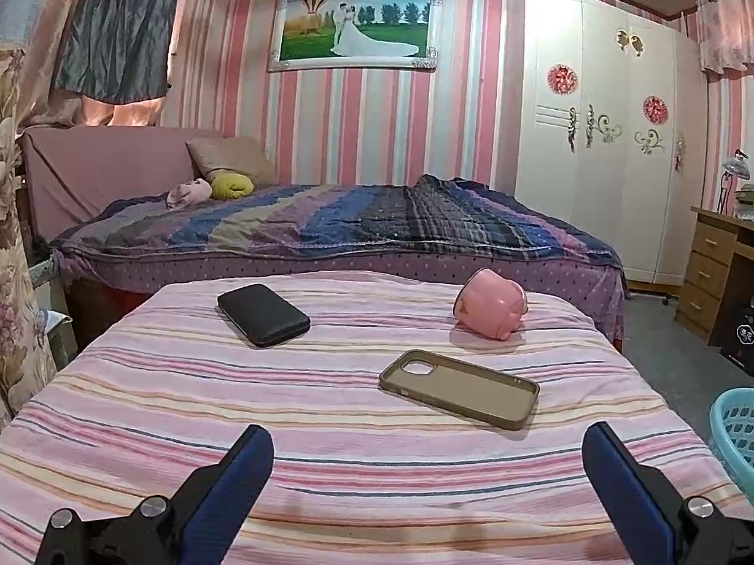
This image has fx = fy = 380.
1. Between the tan phone case located at (495, 398) and the image centre, which has the larger pixel x-coordinate, the centre or the object?
the object
2. Going by the picture, should the tan phone case located at (495, 398) be shifted right or left to make it more off-centre?
right
